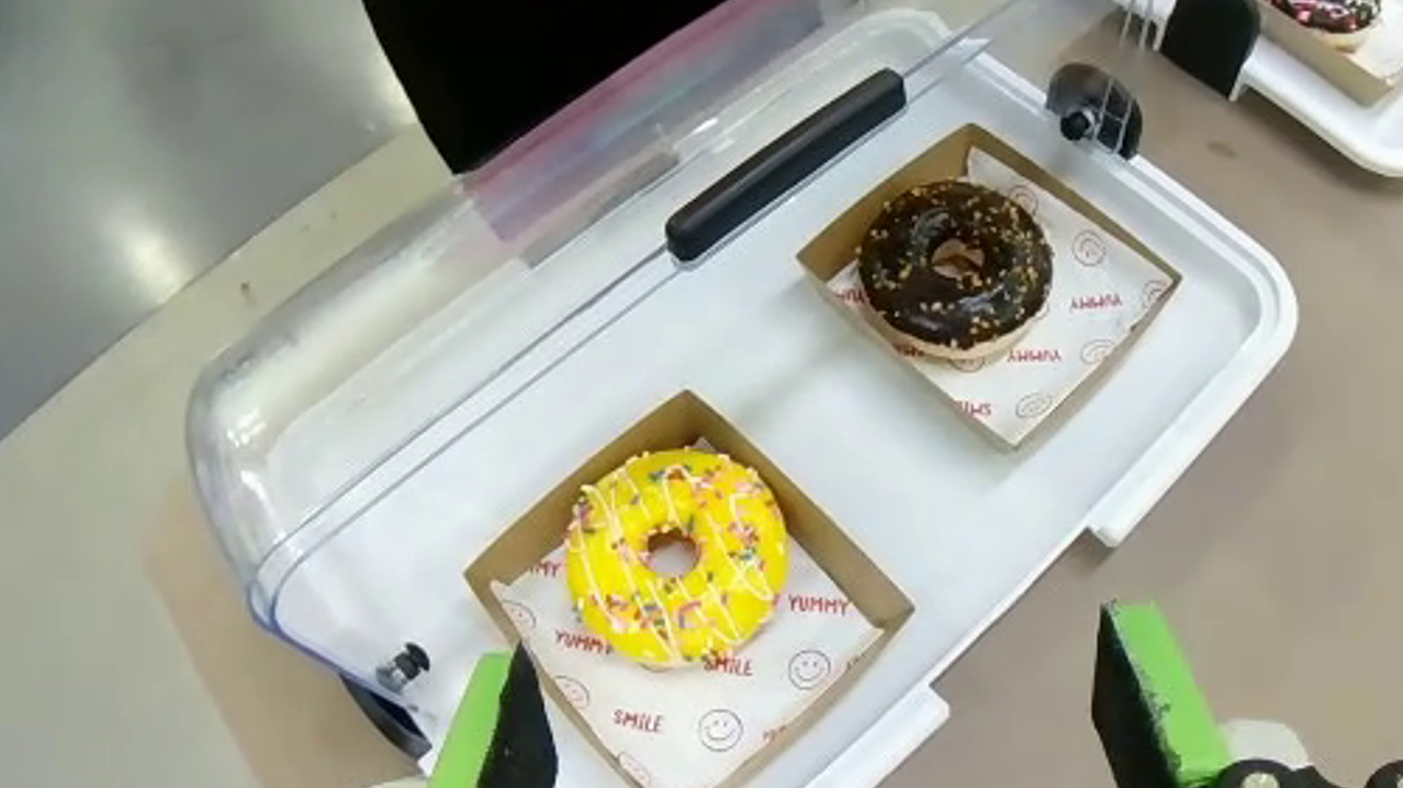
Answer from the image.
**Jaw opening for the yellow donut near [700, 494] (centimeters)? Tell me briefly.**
I'd estimate 9.0 centimeters.

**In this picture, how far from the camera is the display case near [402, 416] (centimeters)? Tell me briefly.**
The display case near [402, 416] sits about 28.0 centimeters away.

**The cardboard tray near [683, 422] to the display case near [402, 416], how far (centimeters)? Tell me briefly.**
They're about 18.6 centimeters apart.

